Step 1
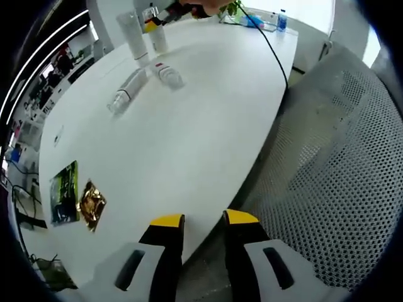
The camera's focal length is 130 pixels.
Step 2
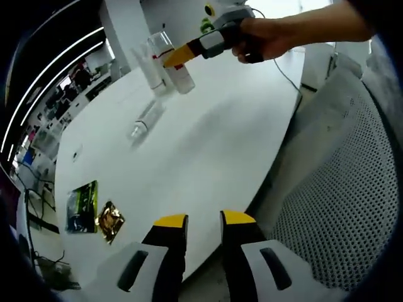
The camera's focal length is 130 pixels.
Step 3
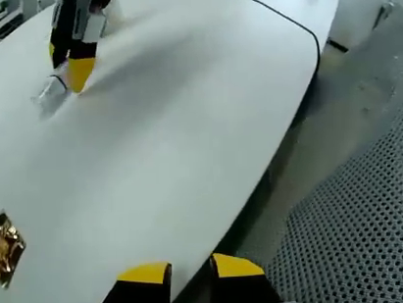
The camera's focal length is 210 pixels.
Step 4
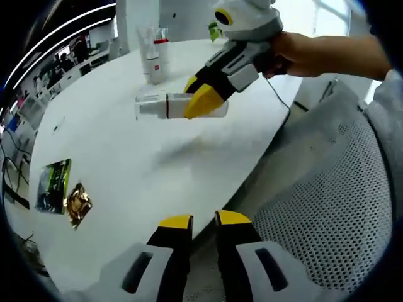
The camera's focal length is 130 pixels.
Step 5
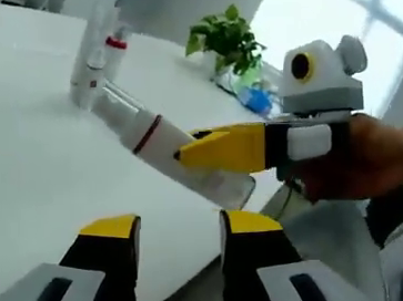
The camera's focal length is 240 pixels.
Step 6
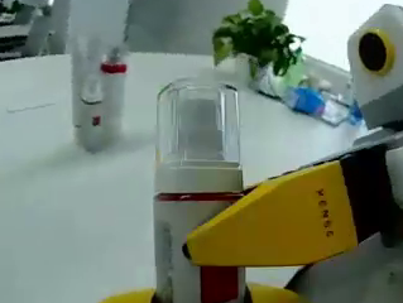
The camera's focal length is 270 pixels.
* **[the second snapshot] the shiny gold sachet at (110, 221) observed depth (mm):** 165
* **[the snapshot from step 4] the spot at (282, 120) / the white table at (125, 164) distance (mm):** 331
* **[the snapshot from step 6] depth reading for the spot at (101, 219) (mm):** 284
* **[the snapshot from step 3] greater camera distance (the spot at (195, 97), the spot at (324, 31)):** spot at (324, 31)
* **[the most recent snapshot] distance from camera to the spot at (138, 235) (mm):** 276
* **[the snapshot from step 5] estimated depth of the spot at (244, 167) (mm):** 131
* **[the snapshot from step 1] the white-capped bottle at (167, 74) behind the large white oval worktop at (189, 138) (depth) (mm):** 40
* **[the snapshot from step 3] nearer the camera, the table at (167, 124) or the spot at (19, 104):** table at (167, 124)
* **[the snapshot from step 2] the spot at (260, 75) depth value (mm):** 368
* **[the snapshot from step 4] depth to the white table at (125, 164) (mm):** 183
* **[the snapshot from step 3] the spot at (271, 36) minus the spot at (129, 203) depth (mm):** 132
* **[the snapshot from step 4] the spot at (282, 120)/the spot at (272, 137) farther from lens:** spot at (282, 120)
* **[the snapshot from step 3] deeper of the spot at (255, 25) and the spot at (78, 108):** spot at (255, 25)
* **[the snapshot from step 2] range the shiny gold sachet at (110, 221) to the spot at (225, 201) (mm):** 197
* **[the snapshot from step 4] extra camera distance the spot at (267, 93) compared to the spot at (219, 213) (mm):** 249
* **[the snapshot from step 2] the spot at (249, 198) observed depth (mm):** 161
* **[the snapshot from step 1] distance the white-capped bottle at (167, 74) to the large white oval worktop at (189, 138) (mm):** 140
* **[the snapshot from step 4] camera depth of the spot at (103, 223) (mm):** 124
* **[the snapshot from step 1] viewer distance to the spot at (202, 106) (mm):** 196
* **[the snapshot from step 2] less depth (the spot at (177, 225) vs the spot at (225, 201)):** spot at (177, 225)
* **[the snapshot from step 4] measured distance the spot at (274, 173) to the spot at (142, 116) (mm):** 207
